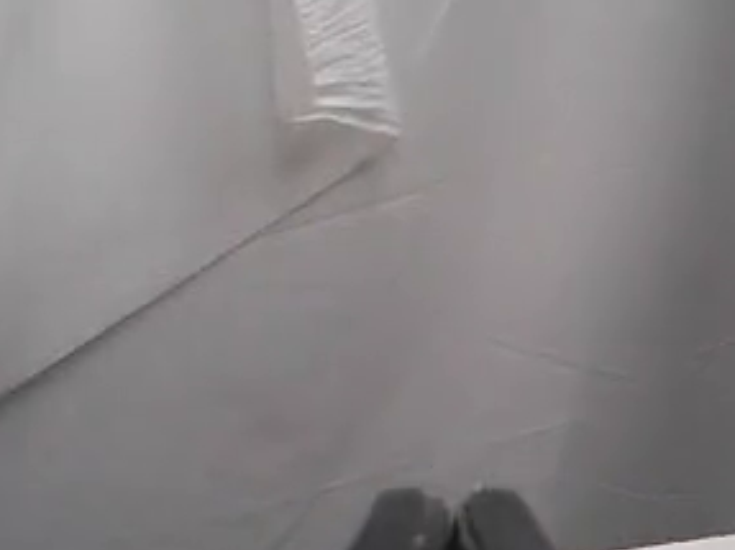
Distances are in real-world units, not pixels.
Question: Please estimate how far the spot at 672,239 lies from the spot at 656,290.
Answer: approx 0.050 meters

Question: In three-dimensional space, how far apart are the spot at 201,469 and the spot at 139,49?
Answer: 0.393 meters or so.

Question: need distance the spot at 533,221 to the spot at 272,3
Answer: I'd say 0.302 meters.

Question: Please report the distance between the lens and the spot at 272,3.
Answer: The spot at 272,3 sits about 1.097 meters away.

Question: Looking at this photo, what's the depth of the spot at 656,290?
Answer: It's about 1.162 meters away.

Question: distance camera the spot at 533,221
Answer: 1.150 meters from the camera.

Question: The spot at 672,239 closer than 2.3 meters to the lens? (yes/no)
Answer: yes

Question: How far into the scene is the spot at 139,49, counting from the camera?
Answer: It's about 1.108 meters away.

